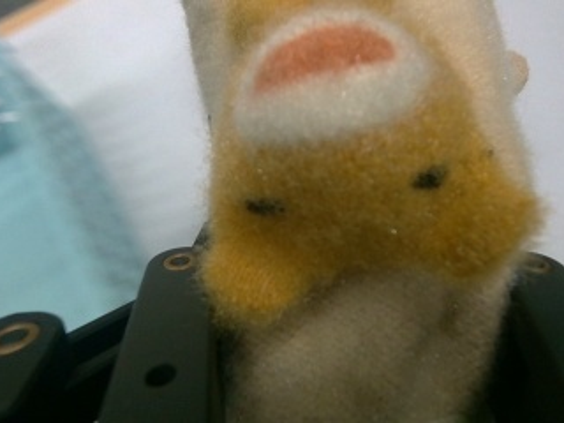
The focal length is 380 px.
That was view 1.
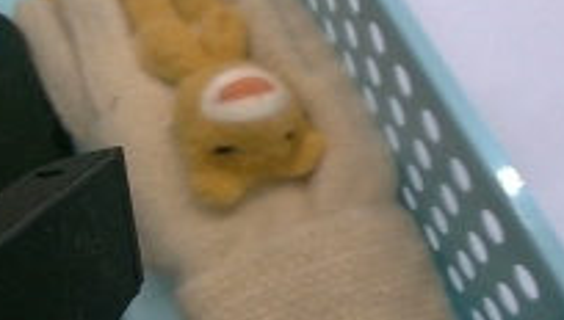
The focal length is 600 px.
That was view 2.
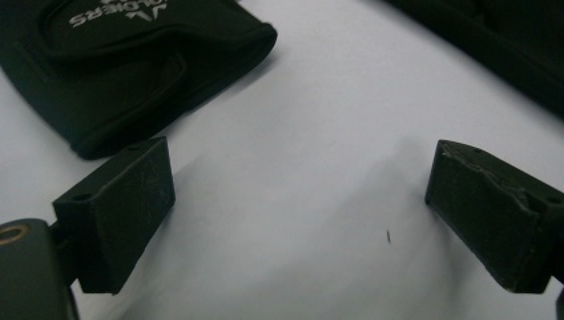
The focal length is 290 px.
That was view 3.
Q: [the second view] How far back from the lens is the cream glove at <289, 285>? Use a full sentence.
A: In camera coordinates, the cream glove at <289, 285> has a depth of 162 millimeters.
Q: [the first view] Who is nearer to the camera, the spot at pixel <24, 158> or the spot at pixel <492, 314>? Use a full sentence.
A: In the depth comparison of the spot at pixel <24, 158> and the spot at pixel <492, 314>, the closer one is the spot at pixel <492, 314>.
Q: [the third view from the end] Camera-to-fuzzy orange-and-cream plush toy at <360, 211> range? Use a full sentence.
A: The distance between the lens and the fuzzy orange-and-cream plush toy at <360, 211> is 53 millimeters.
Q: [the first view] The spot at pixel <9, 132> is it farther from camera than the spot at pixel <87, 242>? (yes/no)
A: Yes
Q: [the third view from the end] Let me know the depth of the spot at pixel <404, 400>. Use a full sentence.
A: The range from the camera to the spot at pixel <404, 400> is 65 millimeters.
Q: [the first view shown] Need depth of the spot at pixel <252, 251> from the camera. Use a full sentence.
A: The distance from the camera to the spot at pixel <252, 251> comes out to 58 millimeters.
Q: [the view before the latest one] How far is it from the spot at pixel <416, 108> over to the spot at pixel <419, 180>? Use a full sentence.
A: The distance separating the spot at pixel <416, 108> and the spot at pixel <419, 180> is roughly 27 millimeters.
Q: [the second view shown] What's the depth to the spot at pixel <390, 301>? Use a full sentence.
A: The distance from the camera to the spot at pixel <390, 301> is 160 millimeters.
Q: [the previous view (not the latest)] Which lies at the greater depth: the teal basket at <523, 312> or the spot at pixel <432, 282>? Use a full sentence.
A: From the camera's viewpoint, the farther of the teal basket at <523, 312> and the spot at pixel <432, 282> is the spot at pixel <432, 282>.
